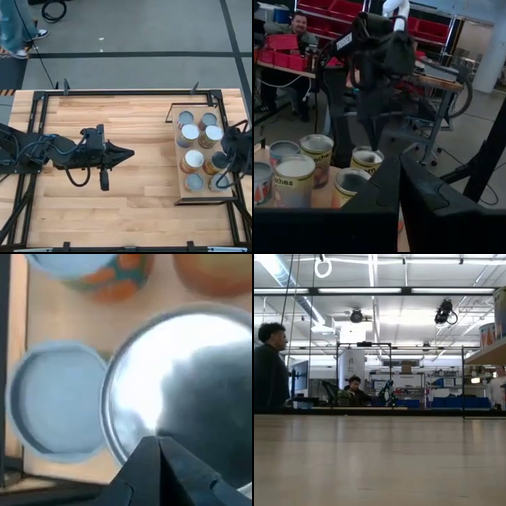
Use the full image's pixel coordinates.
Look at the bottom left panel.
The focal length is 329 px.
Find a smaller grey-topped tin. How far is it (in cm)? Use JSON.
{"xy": [56, 399], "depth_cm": 17.3}
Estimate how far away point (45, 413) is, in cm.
17.5
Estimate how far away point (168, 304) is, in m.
0.210
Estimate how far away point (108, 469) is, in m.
0.223
